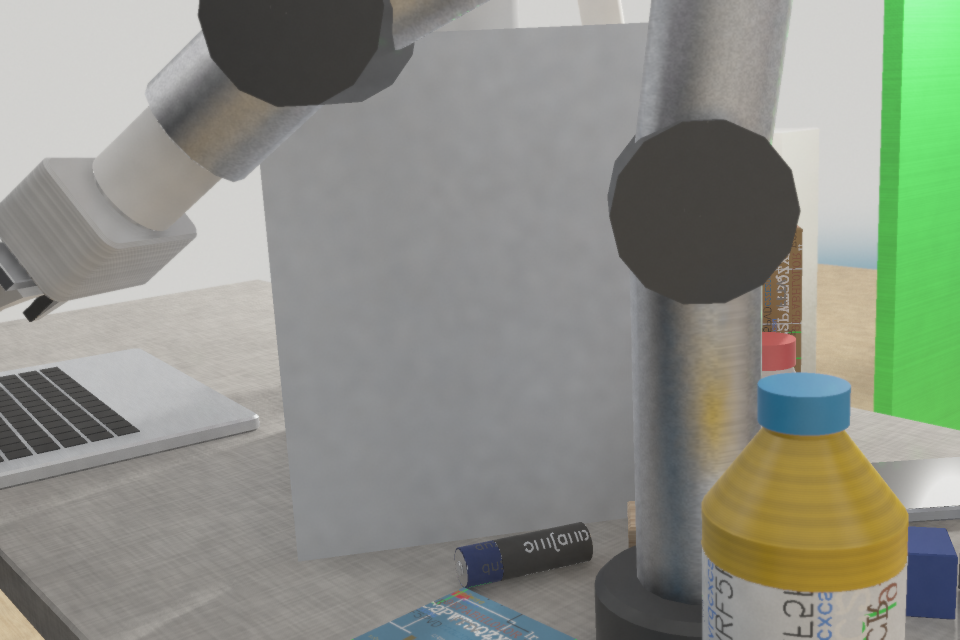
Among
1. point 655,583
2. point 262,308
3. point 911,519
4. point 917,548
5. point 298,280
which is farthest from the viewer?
point 262,308

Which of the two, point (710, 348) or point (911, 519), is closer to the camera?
point (710, 348)

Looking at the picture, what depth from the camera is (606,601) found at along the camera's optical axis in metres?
0.450

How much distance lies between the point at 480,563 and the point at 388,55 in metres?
0.259

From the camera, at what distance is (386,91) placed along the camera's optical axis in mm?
541

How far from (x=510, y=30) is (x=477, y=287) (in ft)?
0.445

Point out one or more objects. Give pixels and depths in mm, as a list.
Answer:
- bottle [803, 527]: 335 mm

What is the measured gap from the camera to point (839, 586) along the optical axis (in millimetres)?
334

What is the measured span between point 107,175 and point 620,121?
10.65 inches

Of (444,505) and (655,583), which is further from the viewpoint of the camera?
(444,505)

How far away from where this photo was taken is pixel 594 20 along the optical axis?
3.610ft

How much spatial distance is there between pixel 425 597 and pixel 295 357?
0.141 m

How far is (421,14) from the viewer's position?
401 mm

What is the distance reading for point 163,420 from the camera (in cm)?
81.6

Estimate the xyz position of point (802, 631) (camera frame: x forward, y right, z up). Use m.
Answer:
(0.339, 0.103, -0.100)

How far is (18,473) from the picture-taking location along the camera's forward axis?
2.367 ft

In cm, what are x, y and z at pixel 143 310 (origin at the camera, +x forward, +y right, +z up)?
(133.2, -42.4, 1.2)

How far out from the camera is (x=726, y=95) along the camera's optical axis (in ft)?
1.287
